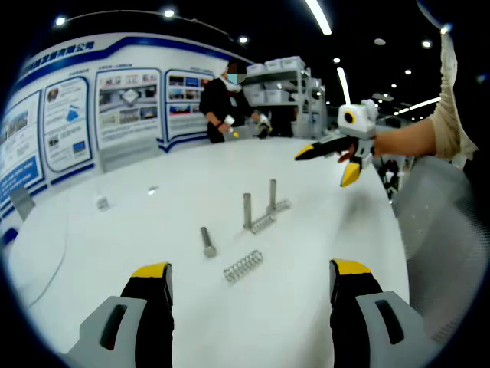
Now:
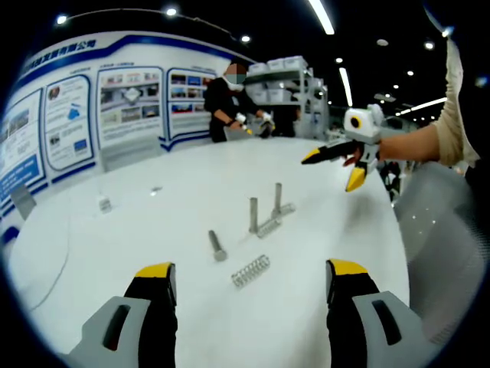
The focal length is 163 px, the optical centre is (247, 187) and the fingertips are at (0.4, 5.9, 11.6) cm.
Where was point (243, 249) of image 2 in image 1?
[238, 245]
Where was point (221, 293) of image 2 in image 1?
[215, 289]
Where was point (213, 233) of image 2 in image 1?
[205, 229]
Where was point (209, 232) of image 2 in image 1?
[201, 229]
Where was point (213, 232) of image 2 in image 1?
[205, 229]
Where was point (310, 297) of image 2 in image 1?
[310, 296]
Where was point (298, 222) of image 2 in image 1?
[294, 219]
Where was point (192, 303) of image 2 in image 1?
[185, 300]
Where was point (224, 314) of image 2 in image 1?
[216, 310]
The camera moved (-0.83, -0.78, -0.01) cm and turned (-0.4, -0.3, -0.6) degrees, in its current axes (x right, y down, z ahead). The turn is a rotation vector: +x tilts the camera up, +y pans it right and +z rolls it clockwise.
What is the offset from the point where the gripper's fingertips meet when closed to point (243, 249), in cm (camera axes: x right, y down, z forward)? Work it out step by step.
Match in image 1: (238, 245)
Lens distortion: small
Without the rotation = (238, 245) rotated by (0.4, 0.3, 0.6) degrees = (238, 244)
Disparity in x = 238 - 243 = -5 px, too small to triangulate
Estimated depth: about 22.0 cm
Right of the camera: about -0.5 cm
Down from the camera: about 8.8 cm
From the fingertips = (right, down, depth) - fingertips = (-0.5, 8.8, 22.0) - (0.4, 5.9, 11.6) = (-0.9, 2.9, 10.4) cm
Is that point where the fingertips would close? no
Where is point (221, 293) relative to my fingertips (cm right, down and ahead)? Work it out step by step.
Match in image 1: (215, 289)
Lens distortion: too large to triangulate
Estimated depth: about 15.2 cm
Right of the camera: about -2.9 cm
Down from the camera: about 11.7 cm
From the fingertips = (right, down, depth) - fingertips = (-2.9, 11.7, 15.2) - (0.4, 5.9, 11.6) = (-3.3, 5.8, 3.6) cm
Is that point where the fingertips would close? no
